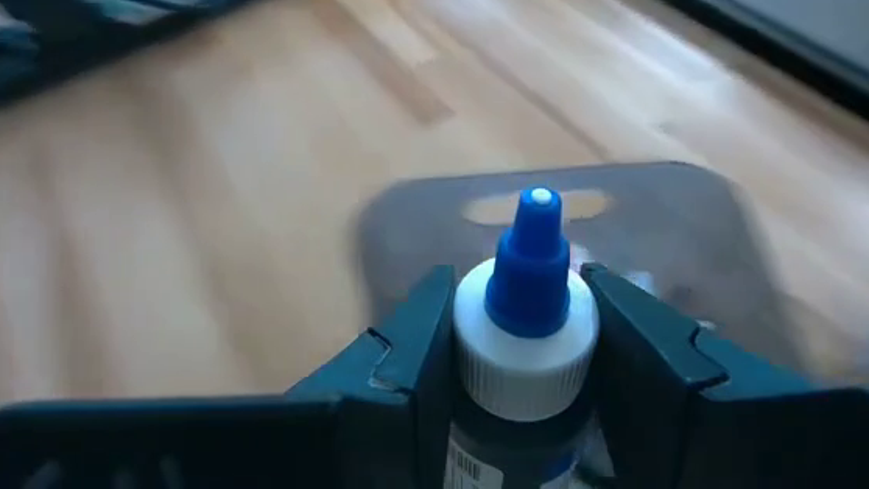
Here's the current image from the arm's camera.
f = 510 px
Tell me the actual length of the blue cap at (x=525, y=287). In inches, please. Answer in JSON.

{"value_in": 1.0}

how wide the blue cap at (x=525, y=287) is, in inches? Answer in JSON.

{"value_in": 0.5}

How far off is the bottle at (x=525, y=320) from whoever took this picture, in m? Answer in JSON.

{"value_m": 0.083}

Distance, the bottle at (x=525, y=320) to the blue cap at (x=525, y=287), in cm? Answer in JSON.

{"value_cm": 0.6}

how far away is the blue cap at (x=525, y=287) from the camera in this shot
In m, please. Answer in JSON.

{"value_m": 0.081}

